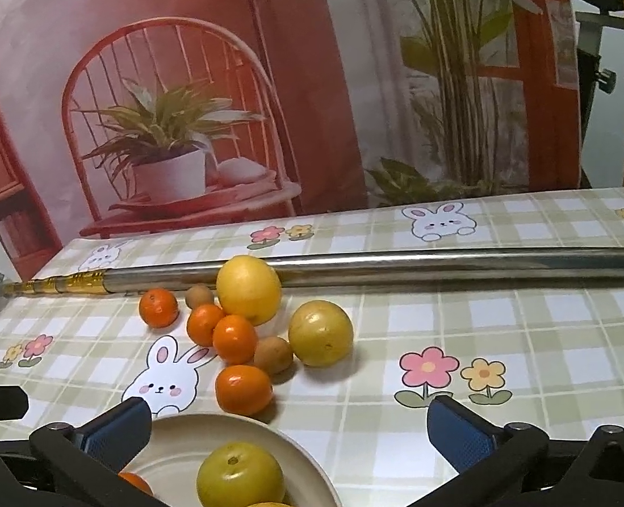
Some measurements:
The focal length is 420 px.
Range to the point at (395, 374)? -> 29.7 cm
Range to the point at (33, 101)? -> 68.9 cm
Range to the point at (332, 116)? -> 69.5 cm
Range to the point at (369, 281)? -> 38.9 cm
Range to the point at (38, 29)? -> 61.0 cm
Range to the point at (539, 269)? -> 33.6 cm
